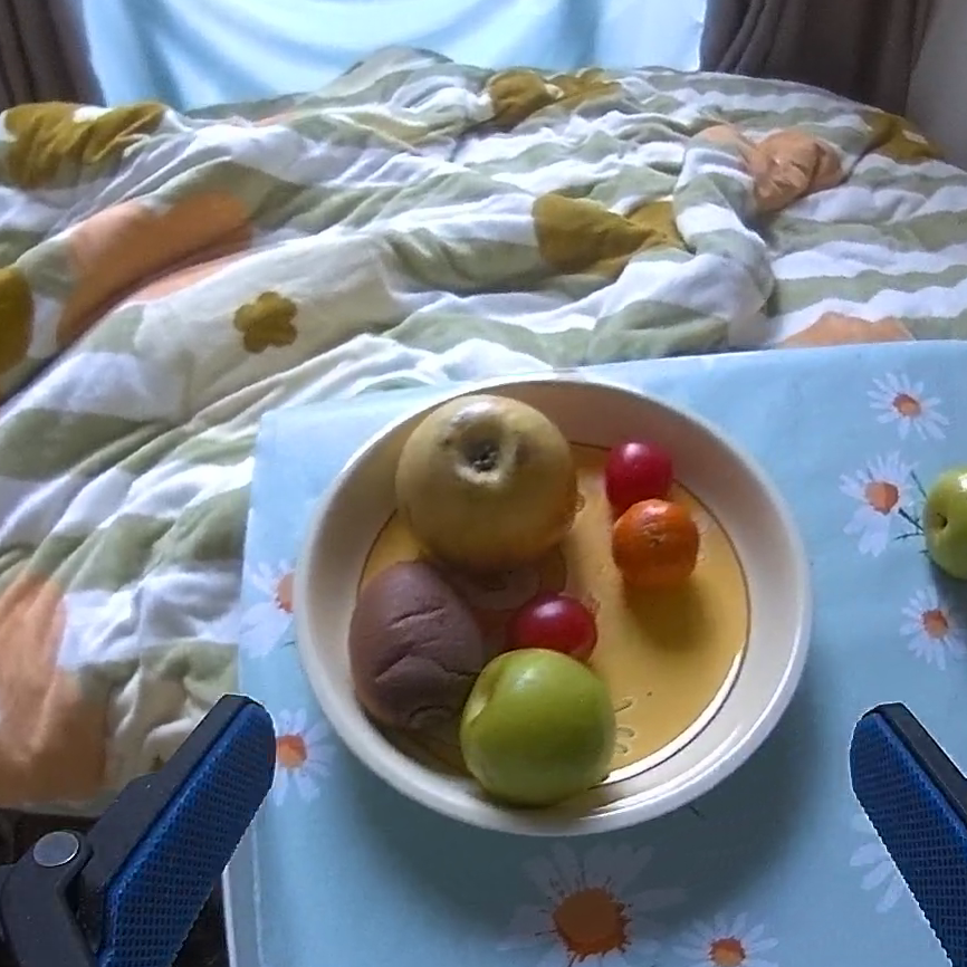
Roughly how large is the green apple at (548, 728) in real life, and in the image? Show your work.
True size ≈ 4.9 cm
Endpoints: (460, 728), (615, 728)
Size in the image = 615 − 460 = 155 px
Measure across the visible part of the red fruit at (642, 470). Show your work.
True size ≈ 3.1 cm
Endpoints: (605, 482), (672, 462)
Size in the image = √((672 − 605)² + (482 − 462)²) = 70 px
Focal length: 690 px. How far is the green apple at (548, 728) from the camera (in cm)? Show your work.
Distance = focal length × true size ÷ size in the image = 690 × 4.9 ÷ 155 = 21.8 cm
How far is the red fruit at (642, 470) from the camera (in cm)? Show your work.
Distance = focal length × true size ÷ size in the image = 690 × 3.1 ÷ 70 = 30.6 cm
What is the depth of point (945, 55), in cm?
101.2
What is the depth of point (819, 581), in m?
0.297
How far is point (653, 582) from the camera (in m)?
0.267
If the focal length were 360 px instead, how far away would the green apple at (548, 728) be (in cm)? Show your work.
Distance = focal length × true size ÷ size in the image = 360 × 4.9 ÷ 155 = 11.4 cm
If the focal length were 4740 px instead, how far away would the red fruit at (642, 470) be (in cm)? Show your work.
Distance = focal length × true size ÷ size in the image = 4740 × 3.1 ÷ 70 = 209.9 cm
